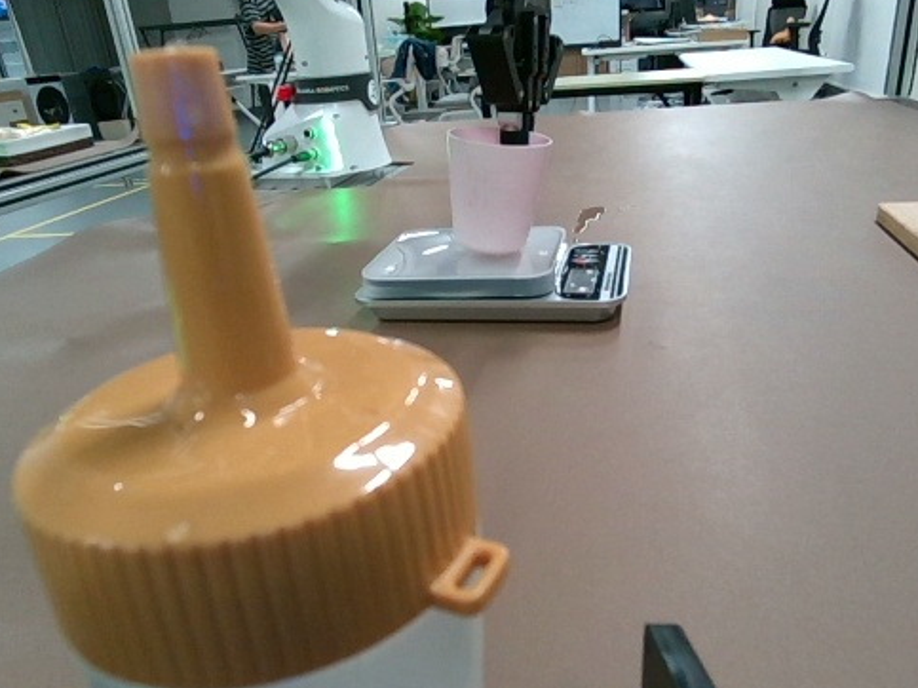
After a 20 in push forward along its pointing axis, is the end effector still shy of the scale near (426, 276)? no
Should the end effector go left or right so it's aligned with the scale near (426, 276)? For the scale near (426, 276), it's left.
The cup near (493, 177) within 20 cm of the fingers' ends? no
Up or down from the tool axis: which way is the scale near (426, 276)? You'd move up.
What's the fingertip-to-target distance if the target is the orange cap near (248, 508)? Looks like 10.6 cm.
